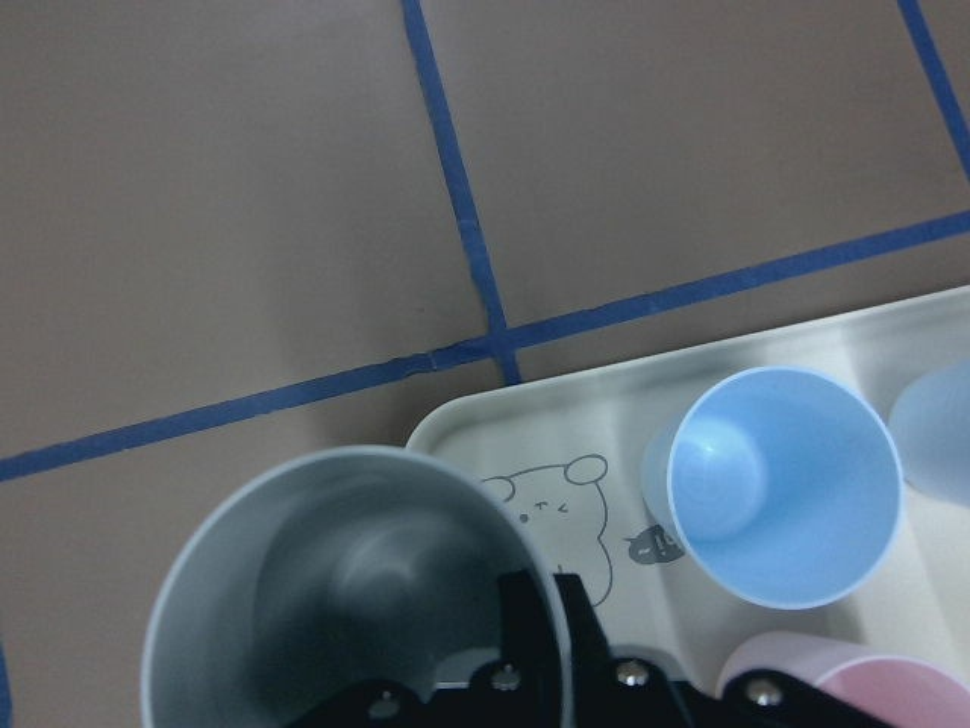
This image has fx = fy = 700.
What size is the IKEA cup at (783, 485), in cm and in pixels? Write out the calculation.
Physical size ≈ 8.0 cm
Endpoints: (700, 565), (869, 404)
Apparent size = √((869 − 700)² + (565 − 404)²) = 233 px
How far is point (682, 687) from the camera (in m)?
0.118
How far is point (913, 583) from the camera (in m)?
0.291
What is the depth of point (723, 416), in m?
0.287
